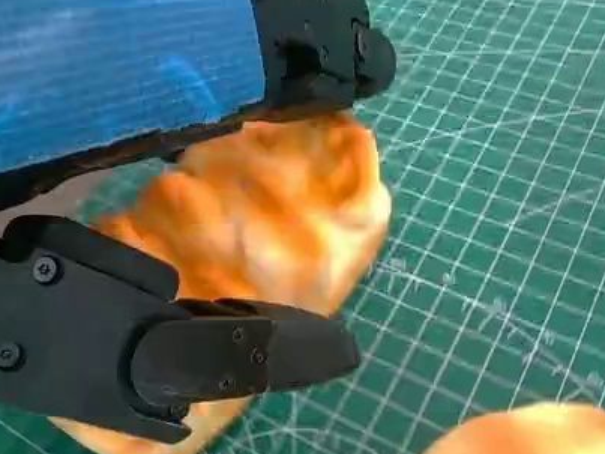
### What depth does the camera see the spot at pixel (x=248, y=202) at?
150mm, roughly.

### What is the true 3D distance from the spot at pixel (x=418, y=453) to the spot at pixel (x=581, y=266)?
It's about 76mm.

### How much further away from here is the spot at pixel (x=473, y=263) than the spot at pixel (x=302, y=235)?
About 27mm.

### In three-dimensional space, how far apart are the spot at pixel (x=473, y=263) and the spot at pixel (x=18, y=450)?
That's roughly 143mm.

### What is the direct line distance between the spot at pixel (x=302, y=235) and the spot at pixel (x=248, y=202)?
My estimate is 16mm.

